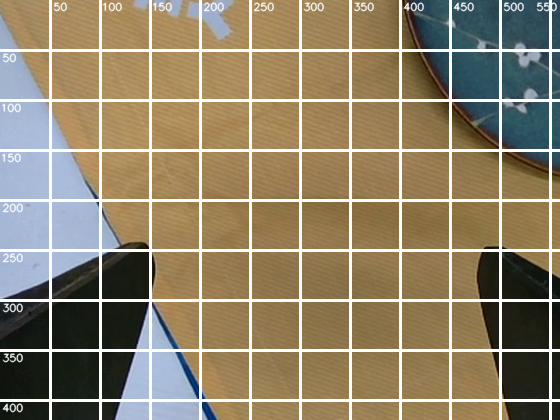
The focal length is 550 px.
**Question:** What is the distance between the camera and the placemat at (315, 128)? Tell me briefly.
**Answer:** It's 0.286 meters away.

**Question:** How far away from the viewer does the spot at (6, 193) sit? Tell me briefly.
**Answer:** Its depth is about 0.314 meters.

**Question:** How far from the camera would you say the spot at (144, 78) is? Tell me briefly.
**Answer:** It's 0.293 meters away.

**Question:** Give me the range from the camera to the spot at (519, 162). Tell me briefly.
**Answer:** I'd say 0.276 meters.

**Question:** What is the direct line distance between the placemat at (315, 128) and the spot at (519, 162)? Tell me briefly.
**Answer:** About 0.108 meters, straight-line.

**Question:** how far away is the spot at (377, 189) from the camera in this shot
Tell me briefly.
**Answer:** Maybe 0.286 meters.

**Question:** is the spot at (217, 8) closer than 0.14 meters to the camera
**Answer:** no

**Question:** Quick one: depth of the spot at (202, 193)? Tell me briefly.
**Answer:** 0.297 meters.

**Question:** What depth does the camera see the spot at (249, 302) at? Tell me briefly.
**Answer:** 0.303 meters.

